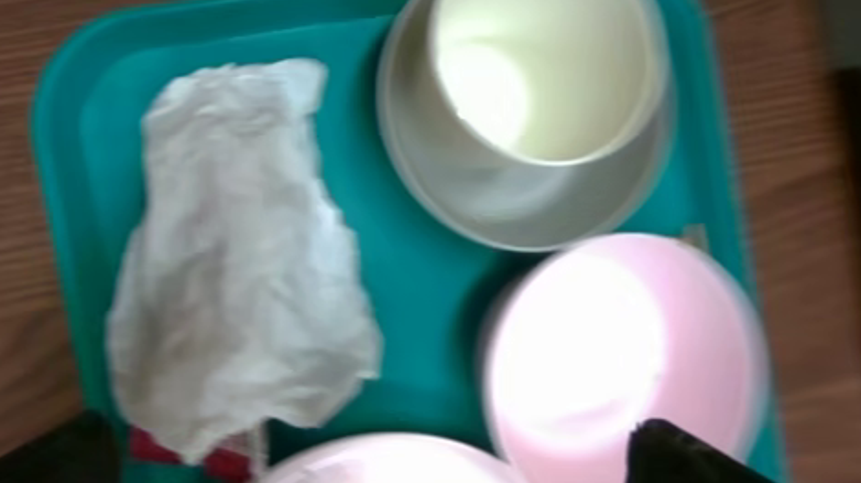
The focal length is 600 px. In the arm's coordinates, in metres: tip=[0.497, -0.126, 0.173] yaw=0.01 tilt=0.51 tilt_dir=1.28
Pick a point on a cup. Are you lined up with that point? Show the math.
Cup: at (544, 77)
Where the gripper would land: (314, 324)
Offset right in the picture ≈ 0.073 m
Offset up in the picture ≈ 0.089 m
Picture right, in the arm's axes = (cos(yaw), sin(yaw)) = (cos(0.01), sin(0.01)) = (1.000, 0.010)
Picture up, in the arm's axes = (-sin(yaw), cos(yaw)) = (-0.010, 1.000)
Move = offset right × picture right + offset up × picture up = 0.073 × (1.000, 0.010) + 0.089 × (-0.010, 1.000) = (0.072, 0.090) m
Goal = tip + move = (0.497, -0.126) + (0.072, 0.090) = (0.569, -0.036) m
Length of the move = √(0.072² + 0.090²) = 0.115 m
Lined up (within 0.02 m)? 0.115 ≥ 0.02, so no
